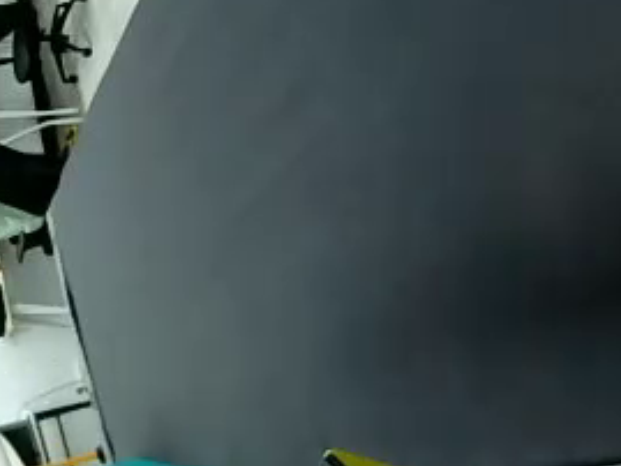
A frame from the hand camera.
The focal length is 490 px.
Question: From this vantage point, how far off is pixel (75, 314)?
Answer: 44.4 inches

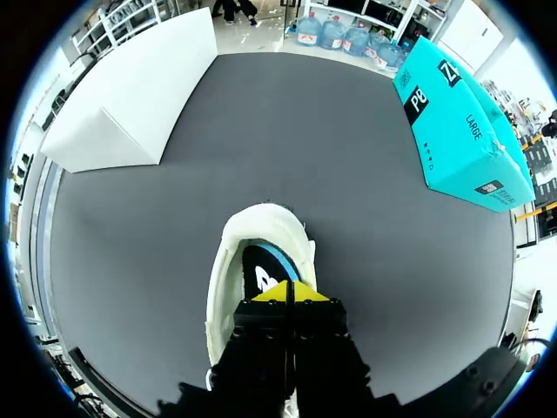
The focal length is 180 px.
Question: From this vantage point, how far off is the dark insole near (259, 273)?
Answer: 4.7 inches

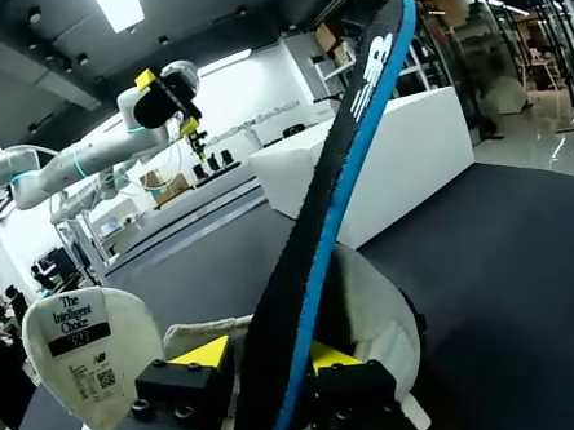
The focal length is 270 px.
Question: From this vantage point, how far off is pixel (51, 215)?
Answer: 52.8 inches

